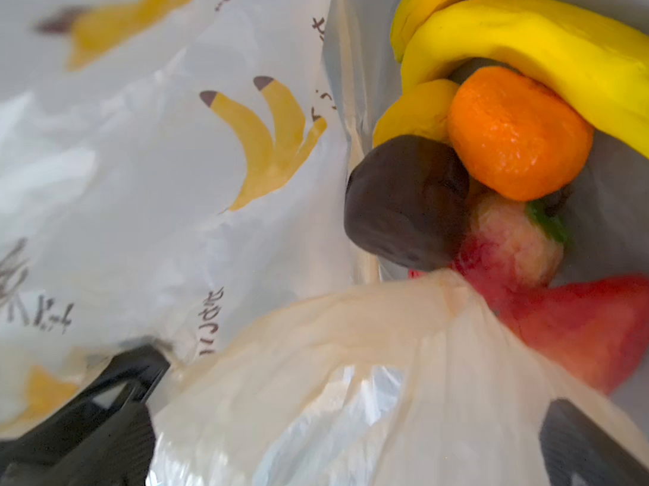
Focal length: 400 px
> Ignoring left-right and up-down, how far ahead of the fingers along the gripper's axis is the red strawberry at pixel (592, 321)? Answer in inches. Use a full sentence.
Along where the gripper points, the separation between its tips and the red strawberry at pixel (592, 321) is 2.4 in.
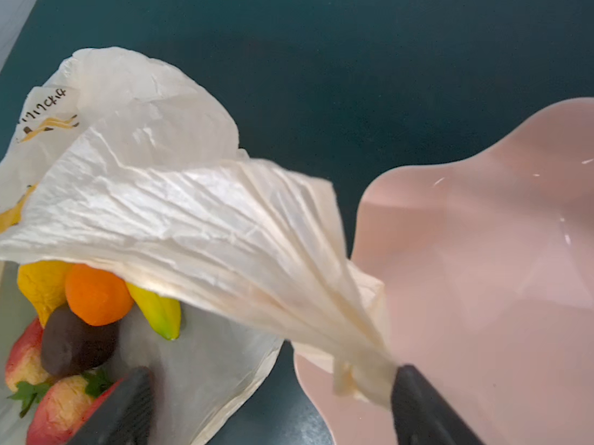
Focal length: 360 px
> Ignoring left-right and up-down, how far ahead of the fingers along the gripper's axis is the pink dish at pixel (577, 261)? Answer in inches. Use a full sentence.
Along where the gripper points, the separation between its tips and the pink dish at pixel (577, 261) is 3.8 in.
